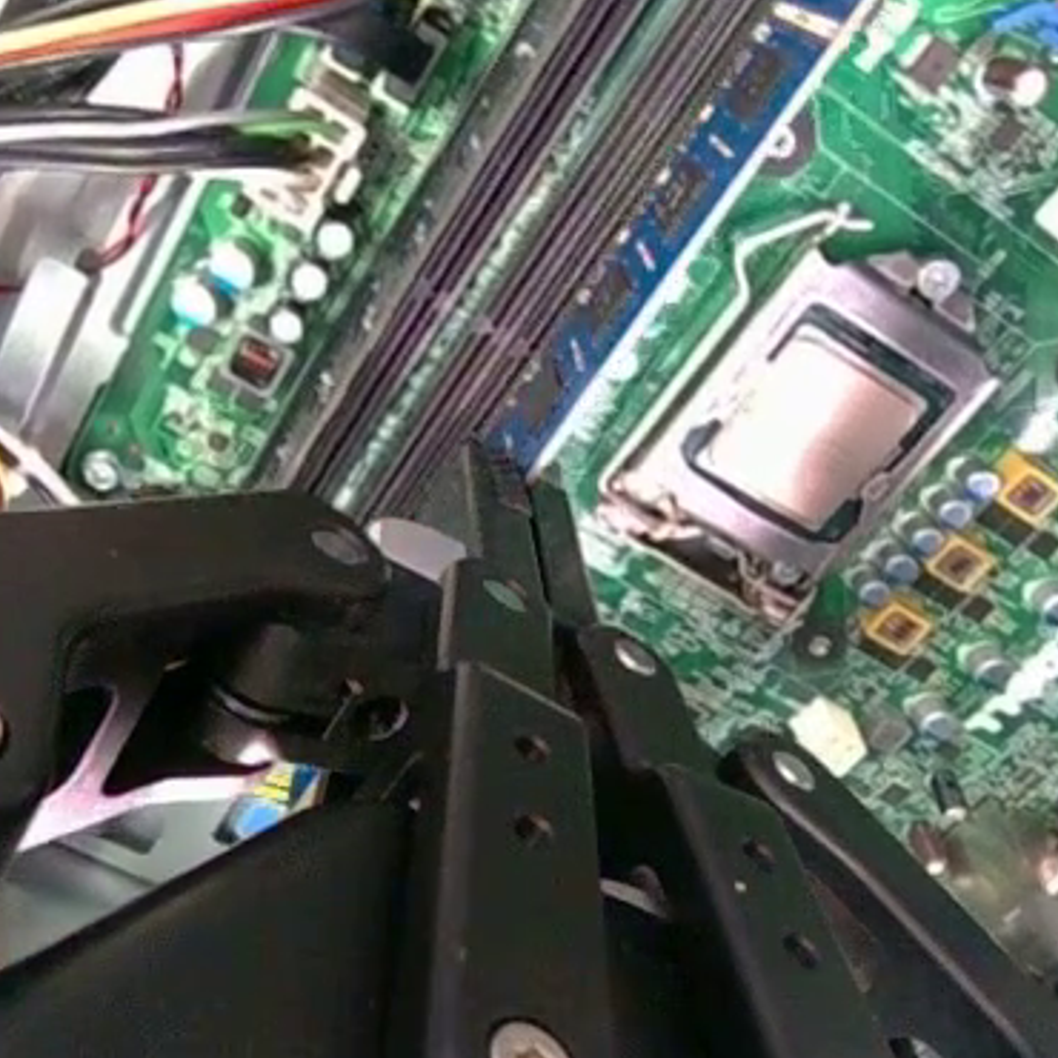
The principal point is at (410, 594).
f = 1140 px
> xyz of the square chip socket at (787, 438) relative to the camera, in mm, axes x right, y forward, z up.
(71, 213, 29)
